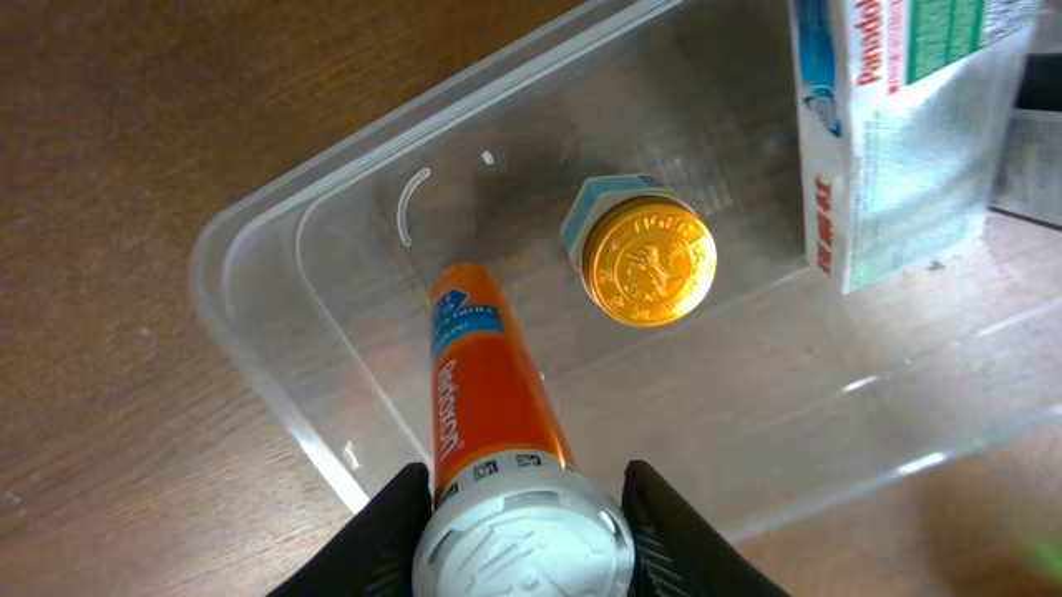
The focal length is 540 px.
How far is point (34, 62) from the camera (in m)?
0.19
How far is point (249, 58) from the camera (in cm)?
19.0
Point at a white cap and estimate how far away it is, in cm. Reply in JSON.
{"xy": [525, 536], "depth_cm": 7.2}
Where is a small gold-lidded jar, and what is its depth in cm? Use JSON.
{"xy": [643, 246], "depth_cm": 15.6}
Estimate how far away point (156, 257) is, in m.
0.21
